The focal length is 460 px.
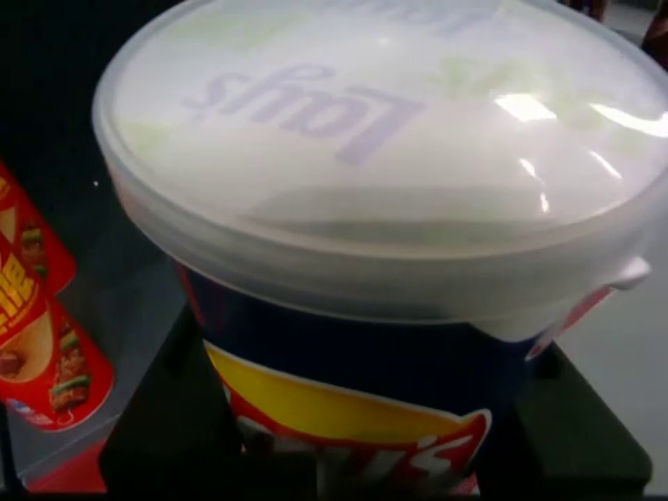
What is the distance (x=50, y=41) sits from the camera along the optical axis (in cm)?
41.4

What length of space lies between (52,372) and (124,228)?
216mm

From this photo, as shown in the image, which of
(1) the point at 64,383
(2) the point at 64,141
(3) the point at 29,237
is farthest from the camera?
(2) the point at 64,141

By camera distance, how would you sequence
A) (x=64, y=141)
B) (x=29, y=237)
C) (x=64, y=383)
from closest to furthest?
(x=64, y=383) < (x=29, y=237) < (x=64, y=141)

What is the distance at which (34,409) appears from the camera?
0.28m

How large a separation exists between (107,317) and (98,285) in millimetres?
44

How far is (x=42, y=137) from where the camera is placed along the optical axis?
45.0cm

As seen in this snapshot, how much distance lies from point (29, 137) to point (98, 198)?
0.09 meters

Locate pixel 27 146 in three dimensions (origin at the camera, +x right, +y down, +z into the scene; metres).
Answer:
(-0.313, -0.106, 0.447)

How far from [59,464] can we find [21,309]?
0.391 ft

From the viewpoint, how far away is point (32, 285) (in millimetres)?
251

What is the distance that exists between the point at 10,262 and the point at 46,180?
283 mm

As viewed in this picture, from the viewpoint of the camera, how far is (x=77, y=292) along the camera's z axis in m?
0.40

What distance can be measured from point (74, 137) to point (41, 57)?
80 mm

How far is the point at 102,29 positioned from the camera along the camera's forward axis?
432 millimetres

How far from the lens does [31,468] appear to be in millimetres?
288

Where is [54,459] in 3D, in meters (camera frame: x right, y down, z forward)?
(-0.186, 0.140, 0.289)

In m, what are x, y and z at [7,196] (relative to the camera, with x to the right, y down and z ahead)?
(-0.255, -0.042, 0.341)

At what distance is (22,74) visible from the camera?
1.363 ft

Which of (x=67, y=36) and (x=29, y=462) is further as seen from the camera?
(x=67, y=36)

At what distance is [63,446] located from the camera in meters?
0.29

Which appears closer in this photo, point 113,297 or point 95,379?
point 95,379

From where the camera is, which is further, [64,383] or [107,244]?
[107,244]
